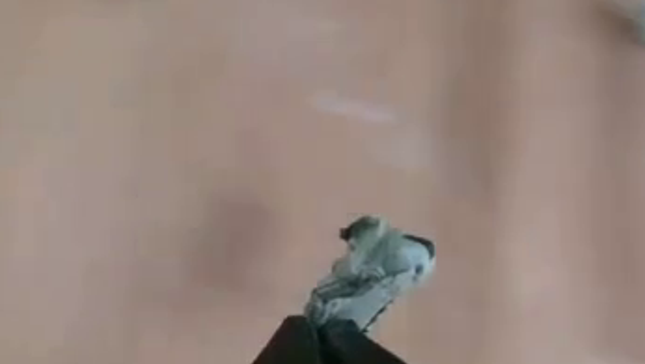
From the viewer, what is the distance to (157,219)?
0.180m

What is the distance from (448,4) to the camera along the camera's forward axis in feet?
0.836

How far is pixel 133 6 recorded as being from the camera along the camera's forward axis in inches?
8.39

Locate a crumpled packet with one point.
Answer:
(371, 269)

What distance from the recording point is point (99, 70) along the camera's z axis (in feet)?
0.649

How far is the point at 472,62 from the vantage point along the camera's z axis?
24.4 cm

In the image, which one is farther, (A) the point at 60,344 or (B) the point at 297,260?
(B) the point at 297,260

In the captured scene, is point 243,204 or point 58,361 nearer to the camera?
point 58,361

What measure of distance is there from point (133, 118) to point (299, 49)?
0.066 m

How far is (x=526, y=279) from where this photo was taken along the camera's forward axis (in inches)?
8.11

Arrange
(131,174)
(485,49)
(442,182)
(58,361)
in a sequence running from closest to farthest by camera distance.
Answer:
(58,361) → (131,174) → (442,182) → (485,49)

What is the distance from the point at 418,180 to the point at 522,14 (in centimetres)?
9.9

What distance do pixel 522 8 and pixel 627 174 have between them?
0.263ft

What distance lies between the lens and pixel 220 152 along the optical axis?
19.6cm

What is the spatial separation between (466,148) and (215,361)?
118 millimetres

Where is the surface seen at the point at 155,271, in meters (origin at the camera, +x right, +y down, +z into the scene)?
(-0.049, 0.026, 0.172)

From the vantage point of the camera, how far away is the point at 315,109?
214mm

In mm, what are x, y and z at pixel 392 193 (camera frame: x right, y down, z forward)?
(23, 4, 207)
